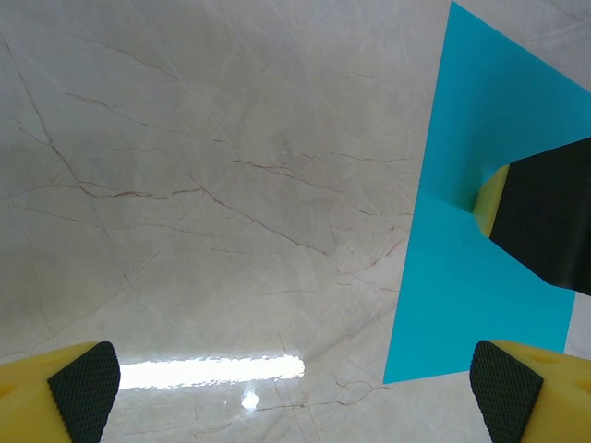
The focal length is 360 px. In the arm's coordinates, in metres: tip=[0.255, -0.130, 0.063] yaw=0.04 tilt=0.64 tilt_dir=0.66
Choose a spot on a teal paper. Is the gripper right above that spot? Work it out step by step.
Teal paper: pixel (505, 108)
Where the gripper would land: (224, 306)
Gap right in the picture ≈ 0.167 m
Gap up in the picture ≈ 0.087 m
Picture right, in the arm's axes = (cos(yaw), sin(yaw)) = (cos(0.04), sin(0.04)) = (0.999, 0.040)
Picture up, in the arm's axes = (-sin(yaw), cos(yaw)) = (-0.040, 0.999)
Move = gap right · picture right + gap up · picture up = 0.167 · (0.999, 0.040) + 0.087 · (-0.040, 0.999) = (0.163, 0.094) m
New position = tip + move = (0.255, -0.130) + (0.163, 0.094) = (0.418, -0.036) m
Distance to move = √(0.163² + 0.094²) = 0.188 m
Lined up (within 0.02 m)? 0.188 ≥ 0.02, so no
